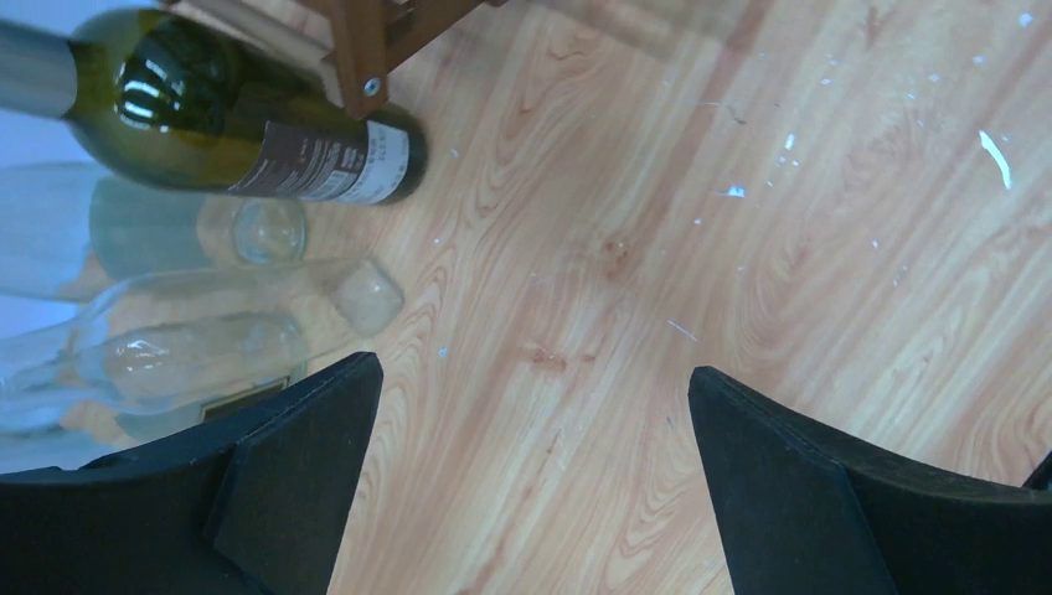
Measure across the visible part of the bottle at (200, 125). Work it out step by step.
Physical size ≈ 6.8 cm
Endpoints: (176, 189), (234, 40)
Apparent size = √((234 - 176)² + (189 - 40)²) = 160 px
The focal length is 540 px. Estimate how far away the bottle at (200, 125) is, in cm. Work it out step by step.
Distance = focal length × physical size / apparent size = 540 × 6.8 / 160 = 22.9 cm
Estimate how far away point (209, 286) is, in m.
0.267
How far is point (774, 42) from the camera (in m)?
0.317
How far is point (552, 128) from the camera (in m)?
0.361
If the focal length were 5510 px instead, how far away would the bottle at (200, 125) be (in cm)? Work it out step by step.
Distance = focal length × physical size / apparent size = 5510 × 6.8 / 160 = 234.2 cm
